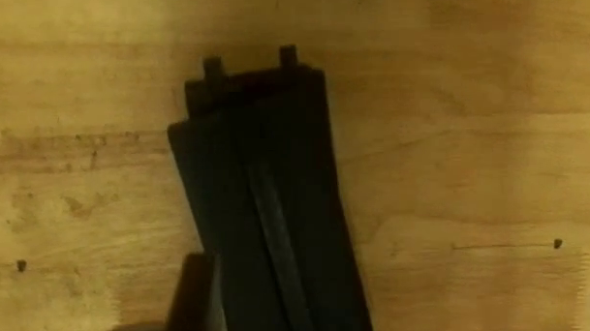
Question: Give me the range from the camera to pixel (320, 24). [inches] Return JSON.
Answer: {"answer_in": 14.3}

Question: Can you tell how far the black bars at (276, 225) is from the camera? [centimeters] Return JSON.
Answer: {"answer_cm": 34.5}

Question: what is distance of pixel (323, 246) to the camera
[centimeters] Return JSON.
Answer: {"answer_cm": 35.2}

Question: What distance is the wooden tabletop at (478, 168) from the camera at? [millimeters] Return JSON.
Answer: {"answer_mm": 394}

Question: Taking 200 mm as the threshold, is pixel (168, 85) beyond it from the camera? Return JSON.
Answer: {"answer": true}

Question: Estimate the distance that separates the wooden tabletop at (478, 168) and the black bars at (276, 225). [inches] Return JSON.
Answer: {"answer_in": 4.9}

